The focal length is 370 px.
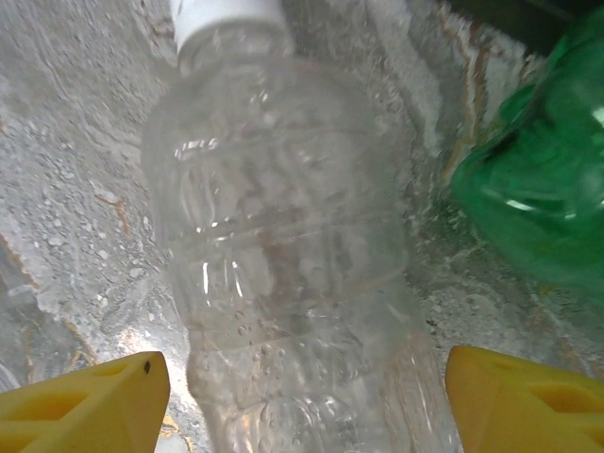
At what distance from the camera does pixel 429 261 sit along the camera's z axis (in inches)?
4.87

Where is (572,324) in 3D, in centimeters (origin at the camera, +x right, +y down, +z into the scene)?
(8.6, 3.1, 11.6)

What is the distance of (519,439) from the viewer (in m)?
0.064

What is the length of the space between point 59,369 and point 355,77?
0.161m

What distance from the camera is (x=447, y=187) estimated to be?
0.403 ft

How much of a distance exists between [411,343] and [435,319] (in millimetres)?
11

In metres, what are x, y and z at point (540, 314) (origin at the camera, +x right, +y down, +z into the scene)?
(0.076, 0.028, 0.118)

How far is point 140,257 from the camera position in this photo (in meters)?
0.142

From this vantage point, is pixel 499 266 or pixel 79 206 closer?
pixel 499 266

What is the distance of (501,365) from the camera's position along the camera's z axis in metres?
0.077

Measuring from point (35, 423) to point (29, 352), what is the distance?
0.377 ft

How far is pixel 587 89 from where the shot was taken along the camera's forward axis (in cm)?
7.0

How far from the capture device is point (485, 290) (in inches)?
4.75

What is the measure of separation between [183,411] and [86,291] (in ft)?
0.200

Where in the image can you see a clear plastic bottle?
(284,237)

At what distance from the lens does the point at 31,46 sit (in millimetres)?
151

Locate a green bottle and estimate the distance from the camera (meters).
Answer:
(538, 198), 0.077 meters

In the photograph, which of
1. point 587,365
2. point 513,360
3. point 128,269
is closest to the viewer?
point 513,360
